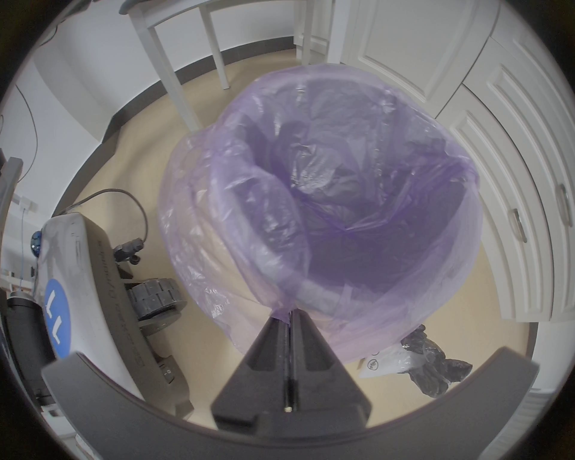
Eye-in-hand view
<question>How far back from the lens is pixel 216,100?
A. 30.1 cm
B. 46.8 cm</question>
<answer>B</answer>
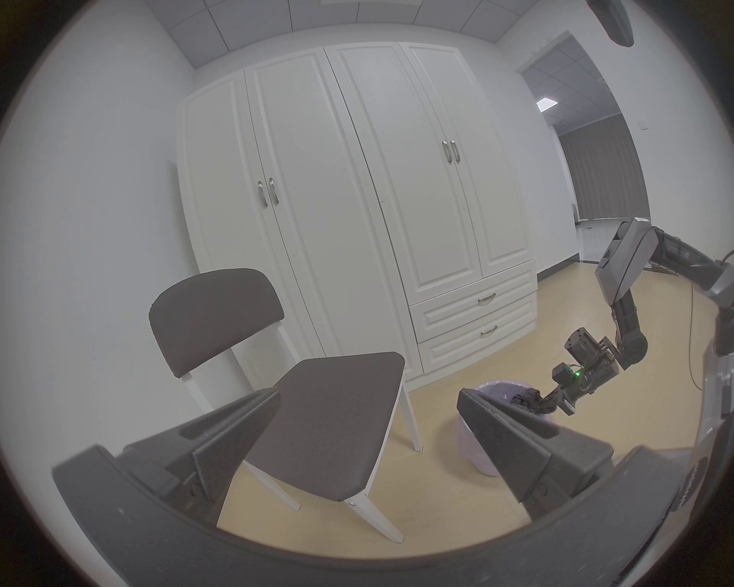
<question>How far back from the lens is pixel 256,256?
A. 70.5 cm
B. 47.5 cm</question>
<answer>A</answer>
